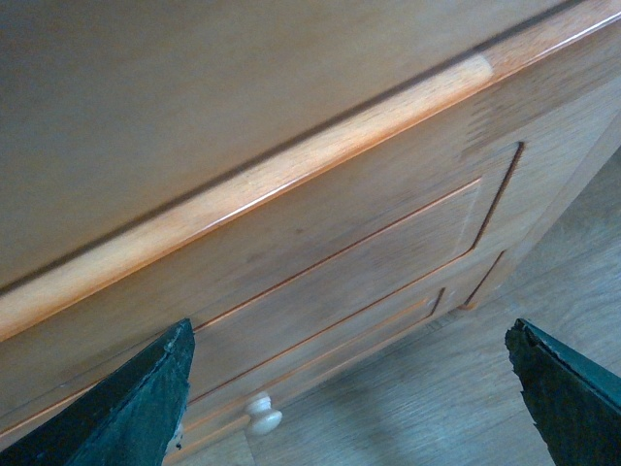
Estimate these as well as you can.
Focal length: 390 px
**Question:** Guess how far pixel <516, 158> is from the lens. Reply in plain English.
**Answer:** About 106 mm from the camera.

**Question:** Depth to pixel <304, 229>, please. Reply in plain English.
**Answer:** Roughly 84 mm.

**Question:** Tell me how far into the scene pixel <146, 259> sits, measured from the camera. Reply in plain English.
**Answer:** Pixel <146, 259> sits about 70 mm away.

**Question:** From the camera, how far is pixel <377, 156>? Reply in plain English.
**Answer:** The camera is 74 mm from pixel <377, 156>.

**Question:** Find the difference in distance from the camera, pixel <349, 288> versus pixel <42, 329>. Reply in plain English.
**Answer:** 61 mm, approximately.

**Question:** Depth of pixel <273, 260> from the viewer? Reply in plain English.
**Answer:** Looks like 90 mm.

